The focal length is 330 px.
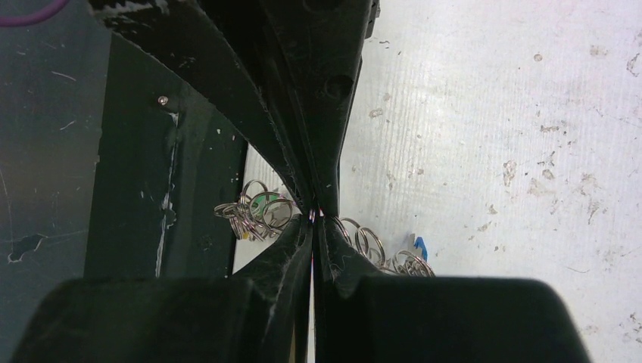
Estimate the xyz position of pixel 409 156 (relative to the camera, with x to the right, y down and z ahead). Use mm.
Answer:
(78, -21, 282)

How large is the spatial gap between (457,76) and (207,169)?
23.3 centimetres

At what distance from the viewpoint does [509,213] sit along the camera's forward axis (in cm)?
27.7

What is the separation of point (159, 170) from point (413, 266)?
23.9cm

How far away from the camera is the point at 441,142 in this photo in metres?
0.281

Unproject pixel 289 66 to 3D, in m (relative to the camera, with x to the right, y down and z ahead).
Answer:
(-0.007, -0.029, 0.083)

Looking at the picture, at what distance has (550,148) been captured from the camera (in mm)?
276

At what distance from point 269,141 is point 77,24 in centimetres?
31.1

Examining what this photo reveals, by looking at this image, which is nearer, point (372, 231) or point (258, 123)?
point (258, 123)

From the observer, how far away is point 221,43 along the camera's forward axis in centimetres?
7.3

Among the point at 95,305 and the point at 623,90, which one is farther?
the point at 623,90

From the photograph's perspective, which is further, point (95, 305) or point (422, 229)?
point (422, 229)

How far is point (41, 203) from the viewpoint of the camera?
0.302m

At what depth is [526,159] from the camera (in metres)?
0.277

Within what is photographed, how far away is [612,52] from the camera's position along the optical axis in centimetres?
27.3

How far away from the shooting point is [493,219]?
278 millimetres

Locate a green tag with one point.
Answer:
(265, 202)

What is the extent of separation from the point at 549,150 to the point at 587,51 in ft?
0.294
